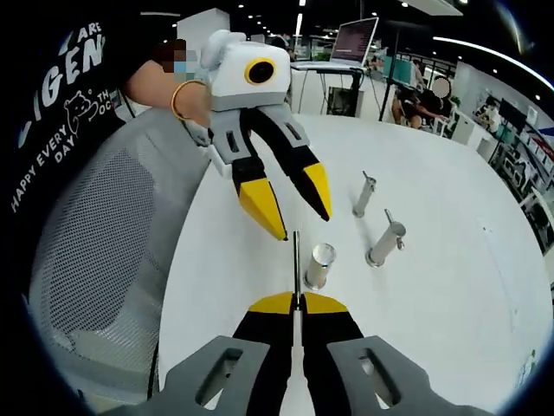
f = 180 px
foreground pick, point x=357, y=263 vs point x=269, y=174: point x=357, y=263
farther from viewpoint point x=243, y=72 vs point x=363, y=94: point x=363, y=94
point x=259, y=233 observed depth: 9.3 inches
depth to point x=238, y=239: 9.0 inches
Euclidean distance point x=269, y=174 to point x=409, y=289: 11.0 inches
range to point x=409, y=289: 7.0 inches
3D dist point x=238, y=239 to point x=259, y=233: 1.1 inches
